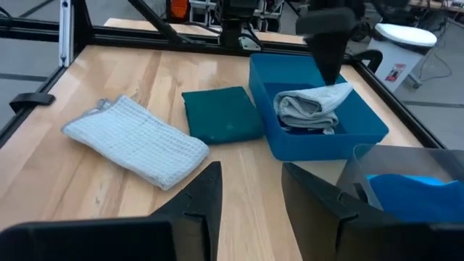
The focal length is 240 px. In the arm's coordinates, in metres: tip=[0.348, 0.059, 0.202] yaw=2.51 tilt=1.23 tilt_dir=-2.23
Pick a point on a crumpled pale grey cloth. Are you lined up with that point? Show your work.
Crumpled pale grey cloth: pixel (309, 109)
Where the gripper would land, going straight down: below the image
Offset right in the image ≈ 0.134 m
Offset up in the image ≈ 0.270 m
Image right, in the arm's axes = (cos(yaw), sin(yaw)) = (cos(2.51), sin(2.51)) = (-0.807, 0.590)
Image up, in the arm's axes = (-sin(yaw), cos(yaw)) = (-0.590, -0.807)
Move = offset right · image right + offset up · image up = 0.134 · (-0.807, 0.590) + 0.270 · (-0.590, -0.807) = (-0.267, -0.139) m
New position = tip + move = (0.348, 0.059) + (-0.267, -0.139) = (0.081, -0.080) m
Length of the move = √((-0.267)² + (-0.139)²) = 0.301 m
Lined up (within 0.02 m)? 0.301 ≥ 0.02, so no
